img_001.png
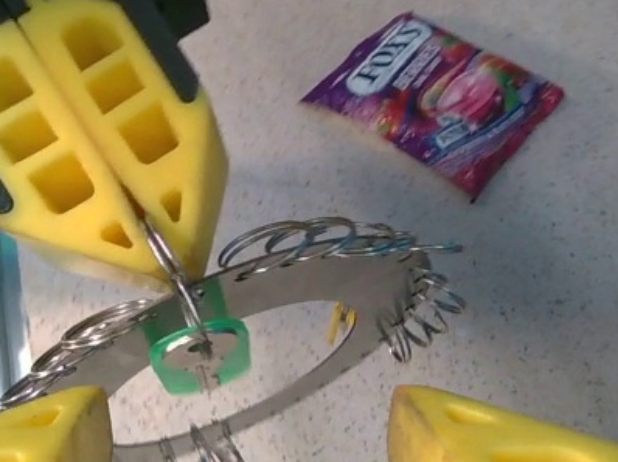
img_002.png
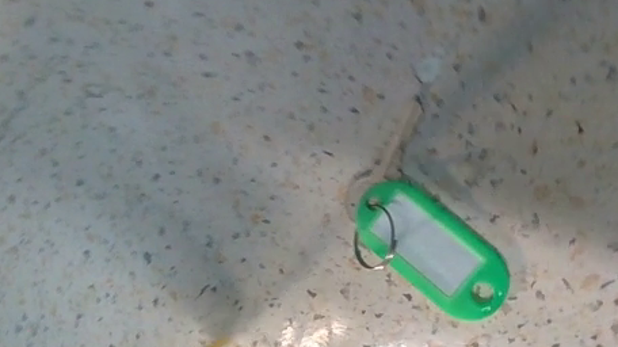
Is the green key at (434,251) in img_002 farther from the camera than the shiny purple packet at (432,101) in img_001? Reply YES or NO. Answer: NO
